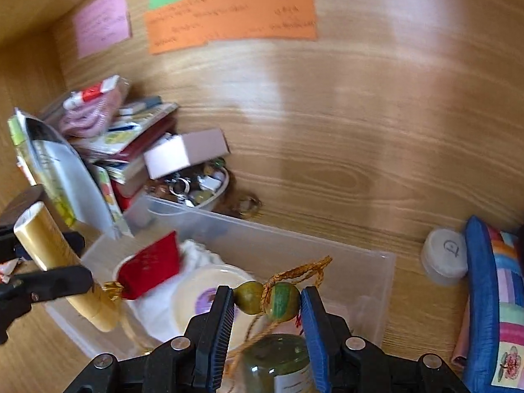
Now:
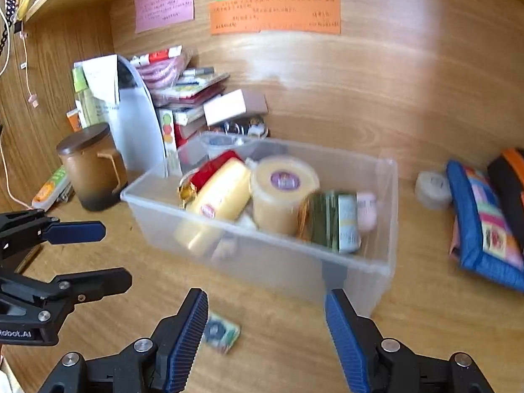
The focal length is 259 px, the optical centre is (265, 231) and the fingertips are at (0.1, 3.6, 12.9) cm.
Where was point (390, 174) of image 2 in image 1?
[384, 269]
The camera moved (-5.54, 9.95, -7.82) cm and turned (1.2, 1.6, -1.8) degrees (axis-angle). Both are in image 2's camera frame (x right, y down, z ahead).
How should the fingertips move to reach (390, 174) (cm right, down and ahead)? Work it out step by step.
Same point in image 1: (384, 269)
Lens distortion: too large to triangulate
Estimated depth ~ 25.3 cm
Right of the camera ~ 13.6 cm
Down from the camera ~ -6.2 cm
Offset = (right, down, depth) - fingertips = (13.6, -6.2, 25.3) - (0.1, 3.6, 12.9) = (13.5, -9.8, 12.4) cm
Would closing now pinch that exact spot? no
